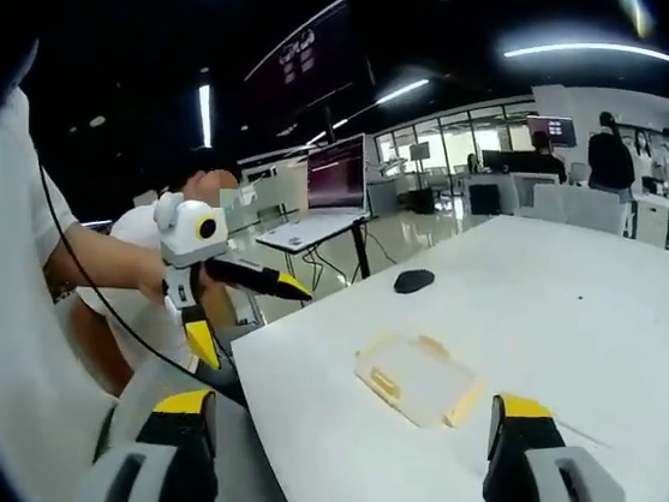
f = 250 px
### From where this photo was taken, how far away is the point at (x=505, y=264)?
Around 21.2 inches.

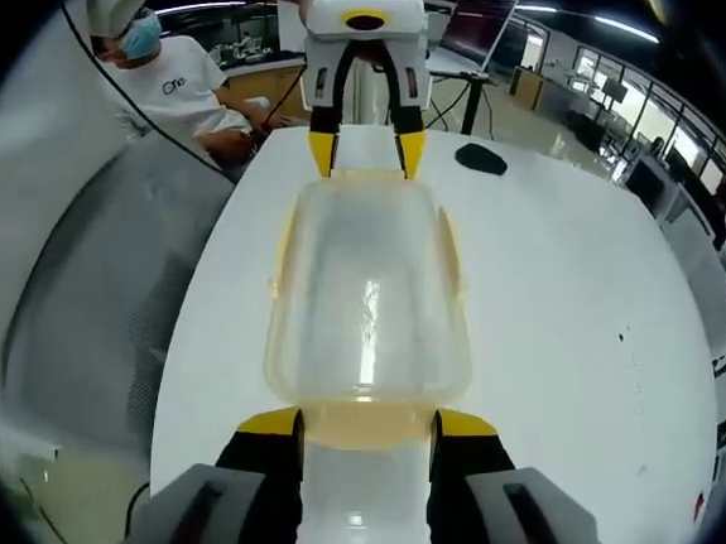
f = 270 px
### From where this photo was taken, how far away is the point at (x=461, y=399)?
Around 8.4 inches.

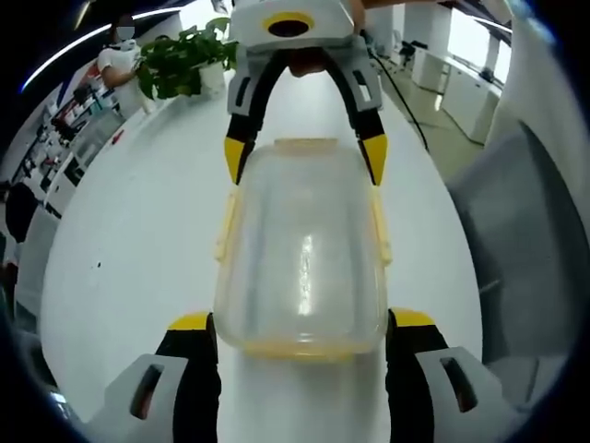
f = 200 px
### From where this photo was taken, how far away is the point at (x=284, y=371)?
Around 5.6 inches.

